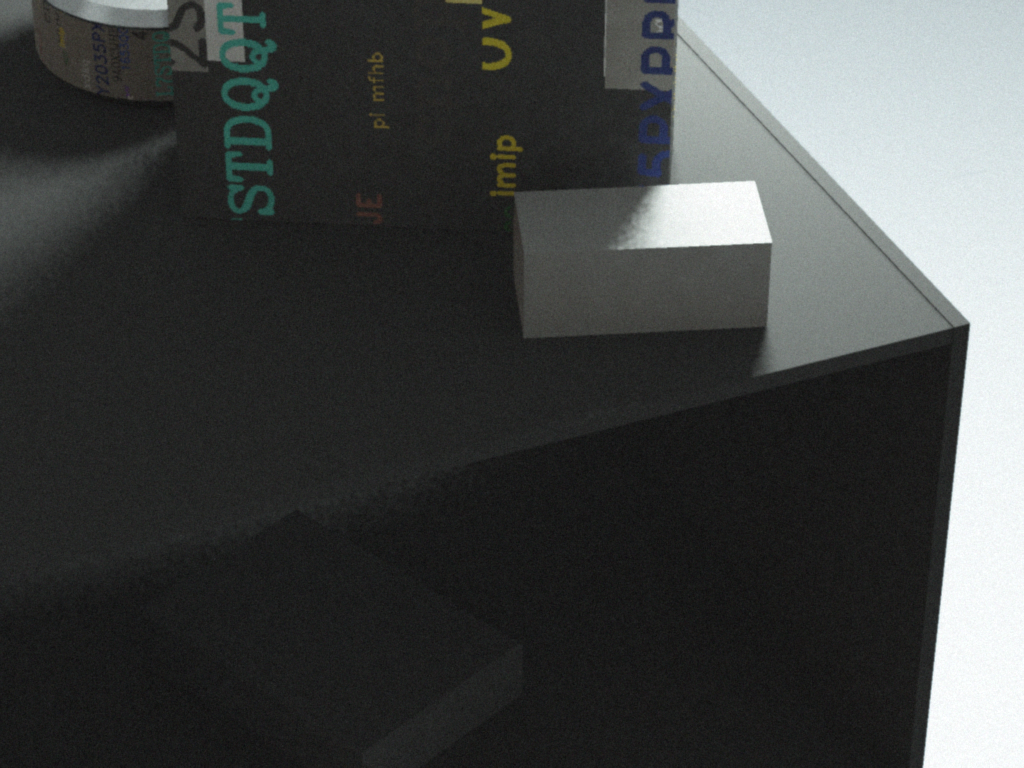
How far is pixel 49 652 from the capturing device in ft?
3.445

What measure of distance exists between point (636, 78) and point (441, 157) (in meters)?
0.063

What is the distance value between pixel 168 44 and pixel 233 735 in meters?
0.224

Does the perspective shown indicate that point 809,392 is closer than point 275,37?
No

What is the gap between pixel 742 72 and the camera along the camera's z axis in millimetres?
2097

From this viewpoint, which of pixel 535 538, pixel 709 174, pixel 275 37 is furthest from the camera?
pixel 535 538

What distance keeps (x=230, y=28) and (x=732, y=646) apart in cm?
29.1

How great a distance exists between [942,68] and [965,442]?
1.384 ft

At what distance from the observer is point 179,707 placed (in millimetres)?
1028

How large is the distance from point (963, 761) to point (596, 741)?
0.569 metres

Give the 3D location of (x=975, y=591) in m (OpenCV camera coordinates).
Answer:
(0.244, 0.109, 1.653)

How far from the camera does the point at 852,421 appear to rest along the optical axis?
968 mm

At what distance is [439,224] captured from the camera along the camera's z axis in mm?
930

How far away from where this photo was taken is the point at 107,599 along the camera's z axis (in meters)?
1.073

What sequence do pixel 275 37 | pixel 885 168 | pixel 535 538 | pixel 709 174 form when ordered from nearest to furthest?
pixel 275 37 → pixel 709 174 → pixel 535 538 → pixel 885 168

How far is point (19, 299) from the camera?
901 millimetres

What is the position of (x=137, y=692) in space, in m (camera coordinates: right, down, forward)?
(-0.123, 0.102, 1.034)

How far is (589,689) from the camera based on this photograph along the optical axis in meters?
1.036

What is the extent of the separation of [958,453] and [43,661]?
815 millimetres

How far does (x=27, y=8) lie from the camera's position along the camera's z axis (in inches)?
40.99

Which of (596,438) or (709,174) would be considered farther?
(596,438)

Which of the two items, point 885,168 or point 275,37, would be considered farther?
point 885,168

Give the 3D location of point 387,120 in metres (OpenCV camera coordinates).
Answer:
(-0.036, -0.076, 0.910)
